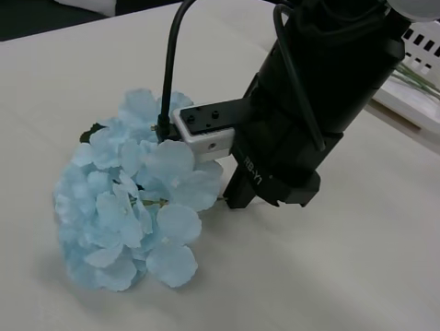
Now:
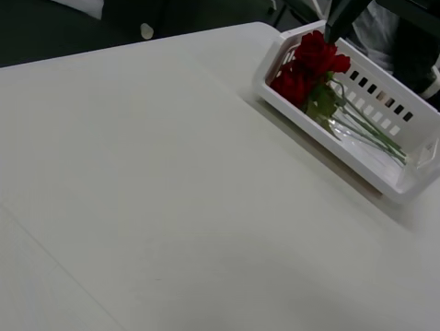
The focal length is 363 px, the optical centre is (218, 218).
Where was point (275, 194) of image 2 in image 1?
hidden
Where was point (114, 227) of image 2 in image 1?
hidden
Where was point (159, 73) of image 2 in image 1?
[182, 32]
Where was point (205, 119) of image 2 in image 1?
[232, 69]
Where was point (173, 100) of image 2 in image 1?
[198, 54]
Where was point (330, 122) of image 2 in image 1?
hidden
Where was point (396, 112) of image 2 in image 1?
[426, 48]
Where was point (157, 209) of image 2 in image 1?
hidden
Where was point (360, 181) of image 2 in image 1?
[395, 118]
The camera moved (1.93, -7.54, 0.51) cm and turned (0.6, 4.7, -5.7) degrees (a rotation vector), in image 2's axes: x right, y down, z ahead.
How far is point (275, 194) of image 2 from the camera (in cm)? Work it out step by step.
In image 1: hidden, so can't triangulate
Depth: about 54.8 cm
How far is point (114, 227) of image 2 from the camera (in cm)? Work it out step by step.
In image 1: hidden, so can't triangulate
Depth: about 39.4 cm
